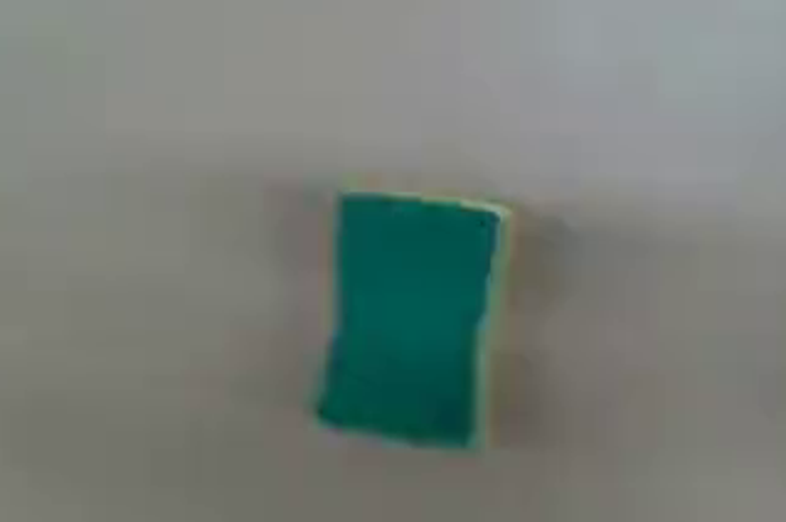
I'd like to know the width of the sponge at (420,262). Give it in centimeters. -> Around 6.3 cm
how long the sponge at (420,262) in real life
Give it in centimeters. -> Around 10.1 cm
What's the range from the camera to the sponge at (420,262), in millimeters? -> Around 385 mm
